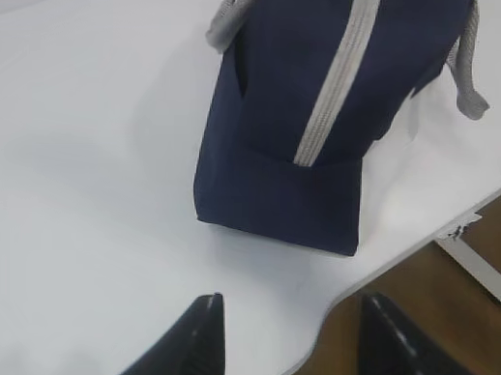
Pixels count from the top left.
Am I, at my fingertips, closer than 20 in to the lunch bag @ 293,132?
yes
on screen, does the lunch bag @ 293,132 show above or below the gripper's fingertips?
above
